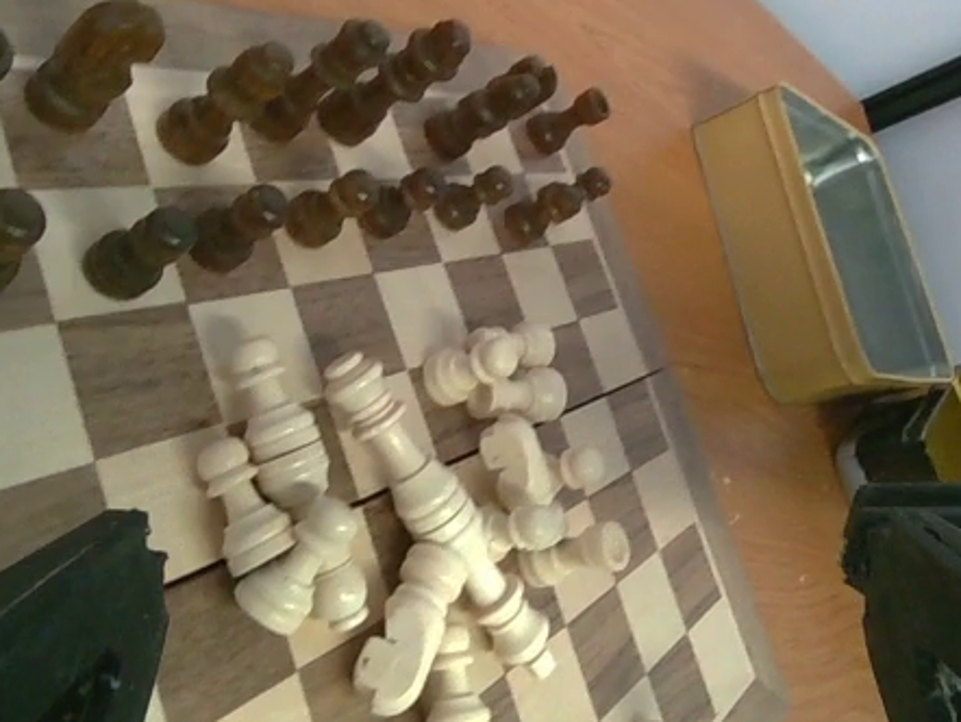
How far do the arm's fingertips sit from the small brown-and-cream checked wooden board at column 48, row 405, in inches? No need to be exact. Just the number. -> 5
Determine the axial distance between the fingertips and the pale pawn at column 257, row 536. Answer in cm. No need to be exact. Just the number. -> 6
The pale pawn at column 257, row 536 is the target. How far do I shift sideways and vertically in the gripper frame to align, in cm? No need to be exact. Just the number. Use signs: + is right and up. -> -5, -6
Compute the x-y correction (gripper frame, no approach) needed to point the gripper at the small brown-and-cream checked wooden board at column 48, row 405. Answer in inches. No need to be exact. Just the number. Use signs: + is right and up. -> -4, -1
